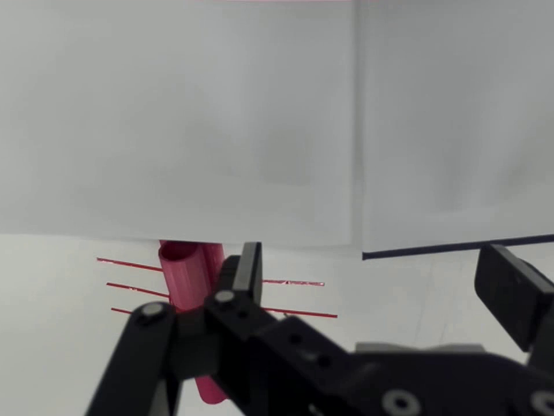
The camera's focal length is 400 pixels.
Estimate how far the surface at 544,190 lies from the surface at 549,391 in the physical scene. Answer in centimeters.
roughly 16.4 centimetres
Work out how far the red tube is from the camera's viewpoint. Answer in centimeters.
roughly 25.3 centimetres
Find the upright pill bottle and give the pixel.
not visible
